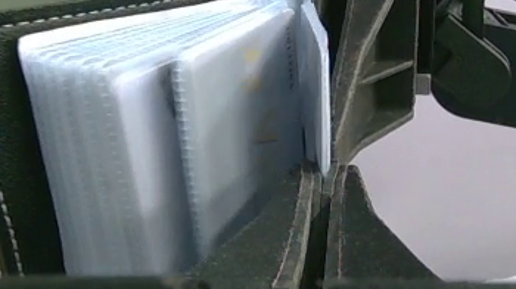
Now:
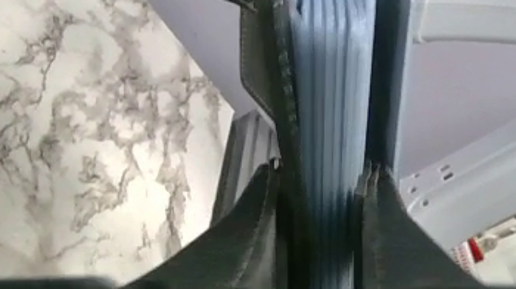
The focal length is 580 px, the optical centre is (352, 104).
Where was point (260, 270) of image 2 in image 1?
on the gripper
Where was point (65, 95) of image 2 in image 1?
hidden
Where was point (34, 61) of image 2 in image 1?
hidden
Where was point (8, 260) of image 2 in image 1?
out of view
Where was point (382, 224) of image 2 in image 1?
on the gripper
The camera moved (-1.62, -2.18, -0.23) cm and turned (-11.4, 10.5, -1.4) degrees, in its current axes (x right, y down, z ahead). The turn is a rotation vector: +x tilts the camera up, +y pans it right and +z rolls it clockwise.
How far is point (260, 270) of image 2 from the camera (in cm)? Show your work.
In image 1: it moves with the camera, so can't triangulate
Estimated depth ~ 8.7 cm
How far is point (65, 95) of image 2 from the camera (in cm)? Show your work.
In image 1: hidden, so can't triangulate
Estimated depth ~ 42.2 cm
